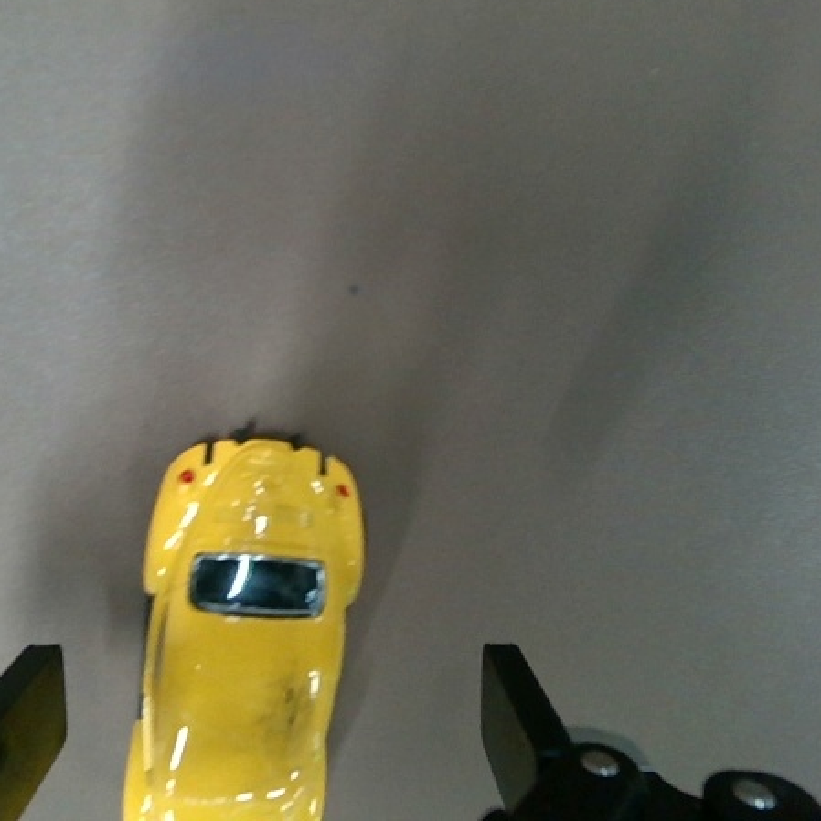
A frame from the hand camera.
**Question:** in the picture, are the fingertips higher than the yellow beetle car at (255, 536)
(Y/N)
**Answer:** N

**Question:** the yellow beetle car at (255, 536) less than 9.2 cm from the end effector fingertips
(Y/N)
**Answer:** Y

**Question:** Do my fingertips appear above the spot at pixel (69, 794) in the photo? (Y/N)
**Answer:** Y

